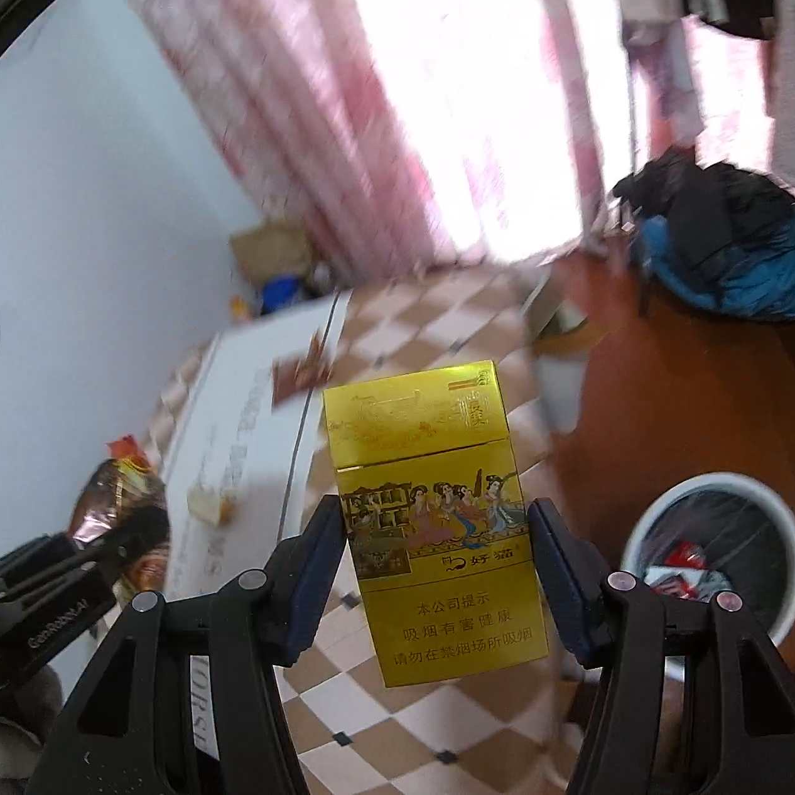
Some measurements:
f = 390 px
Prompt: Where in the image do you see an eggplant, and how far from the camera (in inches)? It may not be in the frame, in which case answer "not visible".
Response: not visible

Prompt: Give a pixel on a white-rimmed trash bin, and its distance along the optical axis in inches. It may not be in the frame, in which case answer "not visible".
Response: (716, 551), 17.8in

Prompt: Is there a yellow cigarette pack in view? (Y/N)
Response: Y.

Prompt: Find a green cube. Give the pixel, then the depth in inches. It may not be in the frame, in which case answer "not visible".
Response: not visible

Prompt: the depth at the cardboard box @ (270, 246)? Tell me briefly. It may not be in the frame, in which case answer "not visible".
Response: Roughly 41.2in from the viewpoint.

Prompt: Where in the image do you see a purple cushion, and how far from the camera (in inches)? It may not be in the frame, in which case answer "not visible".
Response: not visible

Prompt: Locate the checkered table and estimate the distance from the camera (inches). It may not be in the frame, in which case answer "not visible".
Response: (414, 306), 16.9in

